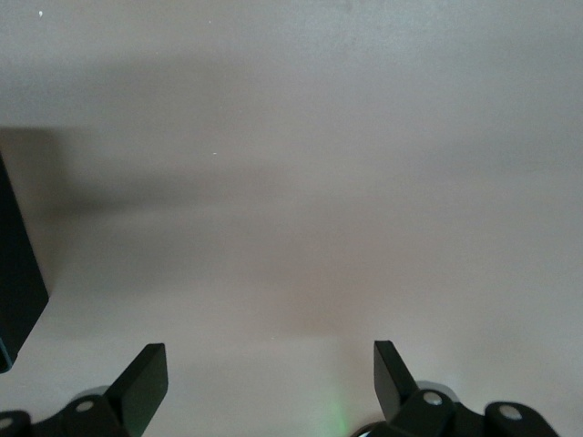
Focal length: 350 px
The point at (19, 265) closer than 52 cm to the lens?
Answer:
Yes.
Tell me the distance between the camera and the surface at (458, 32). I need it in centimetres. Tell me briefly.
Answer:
Close to 35.8 cm.
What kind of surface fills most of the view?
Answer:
A plain, pale grey surface
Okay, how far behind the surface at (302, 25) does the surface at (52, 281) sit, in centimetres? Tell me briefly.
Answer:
Close to 9.8 cm.
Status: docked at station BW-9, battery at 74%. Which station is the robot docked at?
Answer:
The robot is docked at station BW-9.
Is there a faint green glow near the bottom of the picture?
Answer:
Yes, there is a faint green glow near the bottom.
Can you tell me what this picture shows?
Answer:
Two black gripper fingers reach in from the bottom edge over a mostly bare, light grey surface, with a dark angular object at the left edge.
